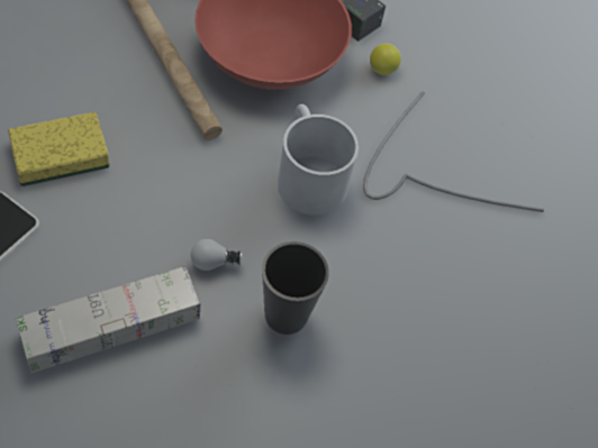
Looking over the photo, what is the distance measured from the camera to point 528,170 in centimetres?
110.7

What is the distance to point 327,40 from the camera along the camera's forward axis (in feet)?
3.787

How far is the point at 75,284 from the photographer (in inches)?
37.82

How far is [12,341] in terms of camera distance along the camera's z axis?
91.9cm

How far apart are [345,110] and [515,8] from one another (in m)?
0.315

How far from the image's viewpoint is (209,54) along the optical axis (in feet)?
3.519

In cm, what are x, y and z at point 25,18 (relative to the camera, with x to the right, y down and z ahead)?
(-35.0, -26.3, 115.2)

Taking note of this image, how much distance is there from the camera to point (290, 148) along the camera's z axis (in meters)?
1.040

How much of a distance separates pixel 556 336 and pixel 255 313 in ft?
1.071

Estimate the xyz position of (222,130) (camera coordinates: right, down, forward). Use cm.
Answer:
(-9.1, -11.1, 107.4)

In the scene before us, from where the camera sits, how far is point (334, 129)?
1.026 metres

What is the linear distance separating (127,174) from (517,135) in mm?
481

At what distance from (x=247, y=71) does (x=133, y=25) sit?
0.542ft

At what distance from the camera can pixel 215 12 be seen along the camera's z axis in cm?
114.6

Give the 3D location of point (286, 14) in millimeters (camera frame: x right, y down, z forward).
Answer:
(-17, -275, 1183)

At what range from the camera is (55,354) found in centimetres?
88.9
